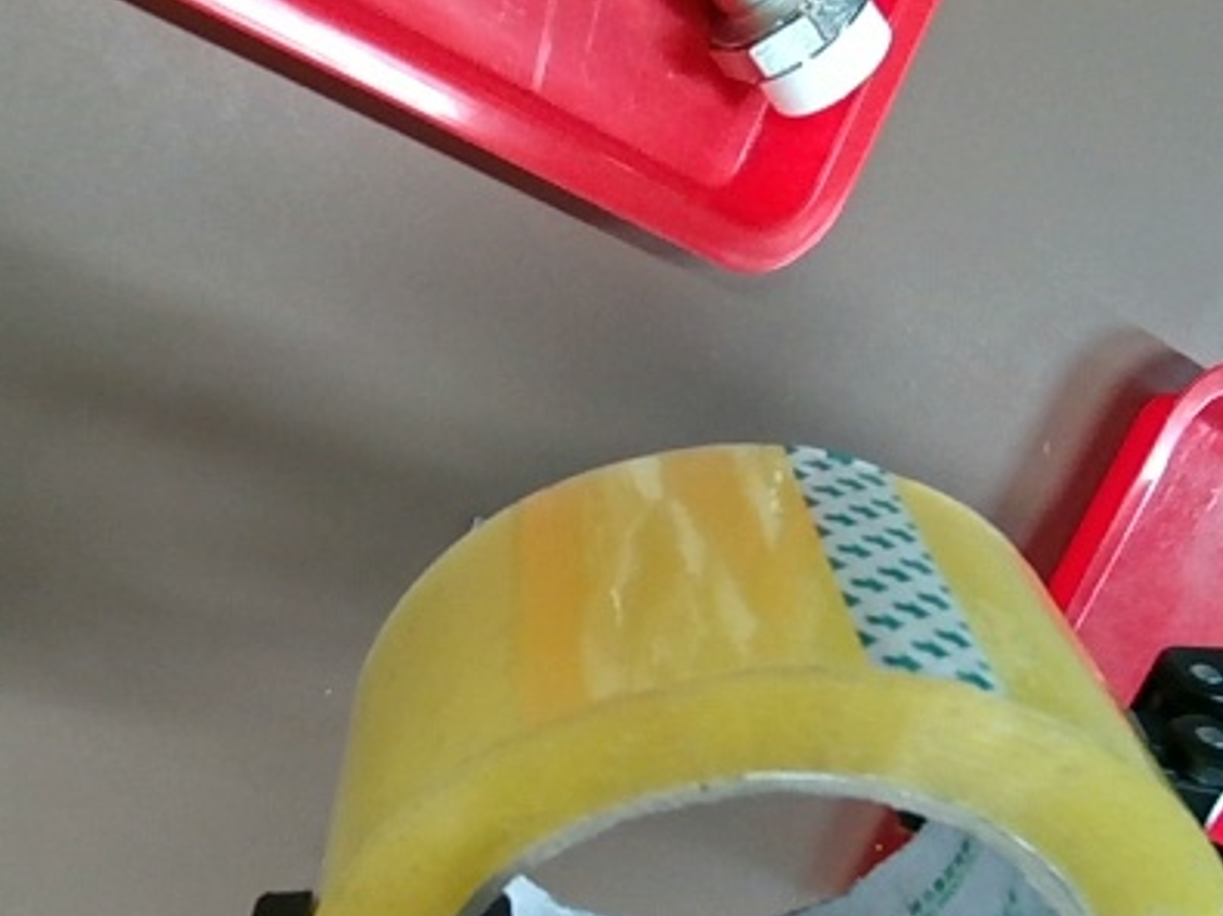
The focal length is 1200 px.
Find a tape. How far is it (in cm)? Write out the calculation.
Pixel: (692, 626)
Endpoints: (334, 811), (1207, 842)
Size in pixels = sqrt((1207 - 334)**2 + (842 - 811)**2) = 874 px
Real size ~ 9.7 cm
Distance = focal length * real size / size in pixels = 1200 * 9.7 / 874 = 13.3 cm
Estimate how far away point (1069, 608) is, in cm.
53.6
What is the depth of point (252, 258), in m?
0.352
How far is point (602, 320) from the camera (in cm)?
40.8
